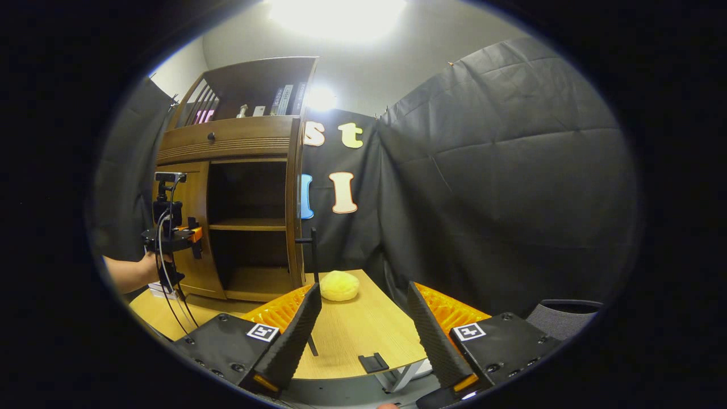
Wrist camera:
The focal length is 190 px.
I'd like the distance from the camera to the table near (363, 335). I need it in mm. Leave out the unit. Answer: 438
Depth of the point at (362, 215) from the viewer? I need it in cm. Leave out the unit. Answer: 134.8
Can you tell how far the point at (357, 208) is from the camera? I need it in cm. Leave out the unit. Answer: 134.0
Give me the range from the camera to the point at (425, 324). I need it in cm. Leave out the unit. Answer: 8.8
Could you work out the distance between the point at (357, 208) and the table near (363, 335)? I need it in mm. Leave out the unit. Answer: 1006
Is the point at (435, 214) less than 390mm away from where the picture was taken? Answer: nope
